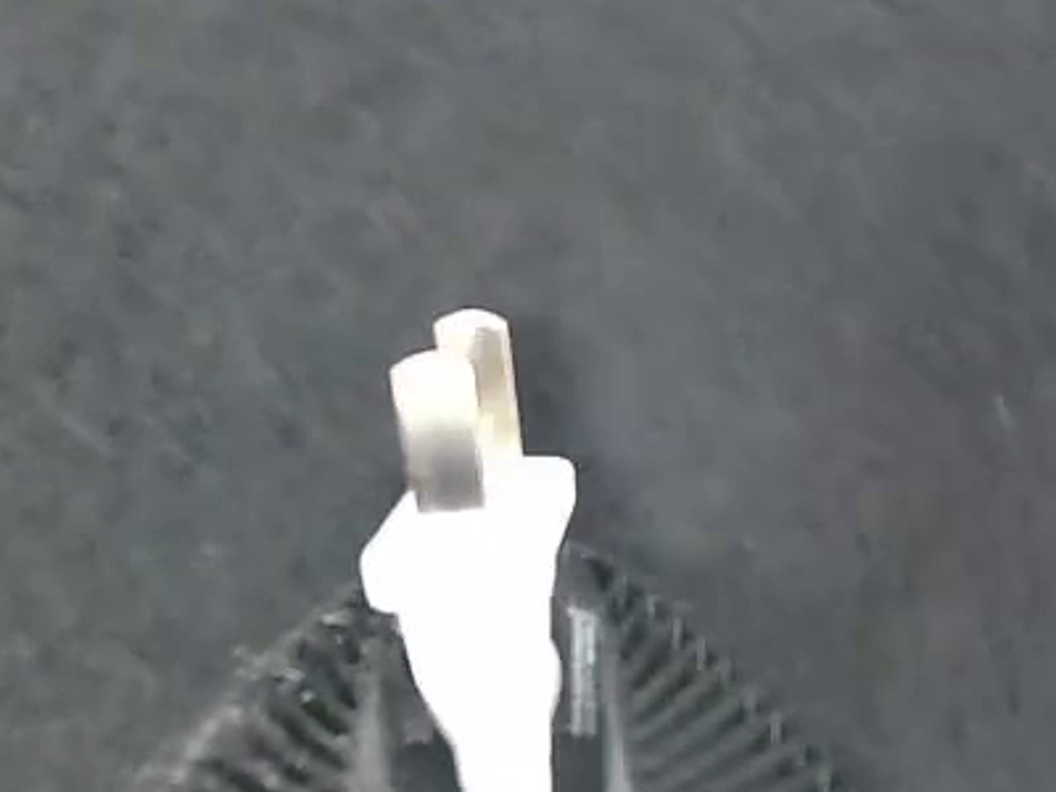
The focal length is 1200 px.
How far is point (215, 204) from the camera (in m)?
0.106
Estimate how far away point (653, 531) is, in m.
0.125
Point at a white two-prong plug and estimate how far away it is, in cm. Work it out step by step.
Location: (458, 561)
Opposite edges: (365, 593), (549, 606)
Span in pixels = sqrt((549 - 365)**2 + (606 - 593)**2) = 184 px
True span ~ 1.7 cm
Depth = focal length * true span / span in pixels = 1200 * 1.7 / 184 = 11.1 cm
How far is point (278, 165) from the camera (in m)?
0.106
